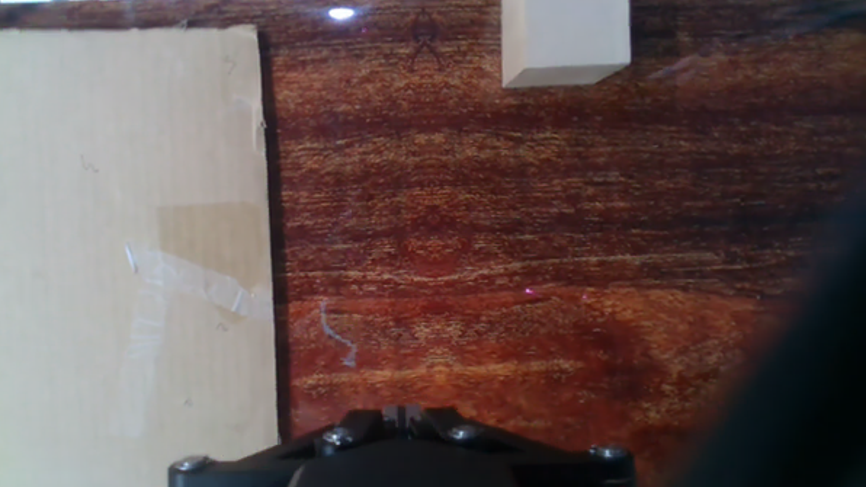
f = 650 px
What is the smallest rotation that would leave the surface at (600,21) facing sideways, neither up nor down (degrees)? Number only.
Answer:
89
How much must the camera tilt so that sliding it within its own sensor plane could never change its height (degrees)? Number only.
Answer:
7
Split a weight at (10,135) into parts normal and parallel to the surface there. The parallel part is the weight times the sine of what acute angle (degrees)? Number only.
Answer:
1
